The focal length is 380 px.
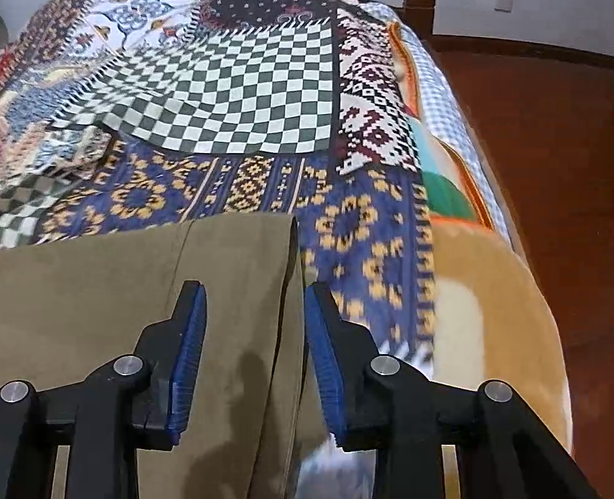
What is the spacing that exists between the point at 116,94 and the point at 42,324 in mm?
259

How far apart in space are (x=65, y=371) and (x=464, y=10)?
1677 millimetres

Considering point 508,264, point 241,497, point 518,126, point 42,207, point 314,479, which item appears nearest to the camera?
point 241,497

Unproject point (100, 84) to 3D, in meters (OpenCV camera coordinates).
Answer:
(-0.225, -0.179, 0.346)

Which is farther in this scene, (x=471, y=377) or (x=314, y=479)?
(x=471, y=377)

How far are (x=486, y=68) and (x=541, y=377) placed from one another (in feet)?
4.983

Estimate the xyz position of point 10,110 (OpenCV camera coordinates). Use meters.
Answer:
(-0.350, -0.157, 0.330)

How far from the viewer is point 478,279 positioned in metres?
0.211

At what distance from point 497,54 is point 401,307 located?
5.537 feet

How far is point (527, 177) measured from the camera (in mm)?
1039

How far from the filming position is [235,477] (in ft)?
0.480

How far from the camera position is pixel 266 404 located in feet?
0.544

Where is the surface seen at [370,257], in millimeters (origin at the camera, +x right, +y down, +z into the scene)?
(37, 5, 220)

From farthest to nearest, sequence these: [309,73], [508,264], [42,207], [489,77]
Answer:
1. [489,77]
2. [309,73]
3. [42,207]
4. [508,264]

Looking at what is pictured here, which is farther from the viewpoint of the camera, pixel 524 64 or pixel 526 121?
pixel 524 64

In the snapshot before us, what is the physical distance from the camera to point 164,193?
26.4 cm

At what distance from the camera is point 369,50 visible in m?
0.338

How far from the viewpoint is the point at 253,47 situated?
37.6 centimetres

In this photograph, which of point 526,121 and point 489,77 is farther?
point 489,77

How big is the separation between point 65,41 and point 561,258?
3.988ft

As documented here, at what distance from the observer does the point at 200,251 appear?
20.0 cm

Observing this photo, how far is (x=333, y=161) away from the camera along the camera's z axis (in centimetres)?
28.1

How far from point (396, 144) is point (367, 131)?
2.4 cm
